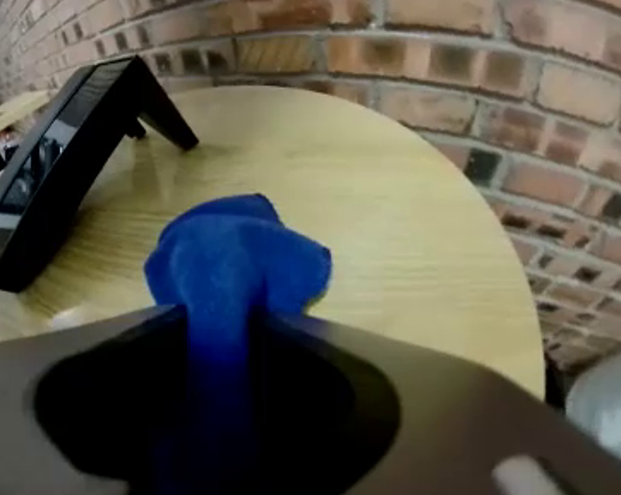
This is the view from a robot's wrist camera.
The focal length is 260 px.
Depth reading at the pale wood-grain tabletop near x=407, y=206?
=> 0.171 meters
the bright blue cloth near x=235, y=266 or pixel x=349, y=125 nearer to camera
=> the bright blue cloth near x=235, y=266
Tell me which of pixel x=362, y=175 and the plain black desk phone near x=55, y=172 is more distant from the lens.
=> pixel x=362, y=175
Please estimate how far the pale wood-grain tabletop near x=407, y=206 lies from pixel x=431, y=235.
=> 0.025 meters
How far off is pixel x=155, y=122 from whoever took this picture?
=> 0.165 meters
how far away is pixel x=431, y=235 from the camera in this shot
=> 0.157 meters
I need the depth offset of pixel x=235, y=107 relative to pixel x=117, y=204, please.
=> 0.110 meters
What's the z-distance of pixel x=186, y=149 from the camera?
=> 0.214 meters
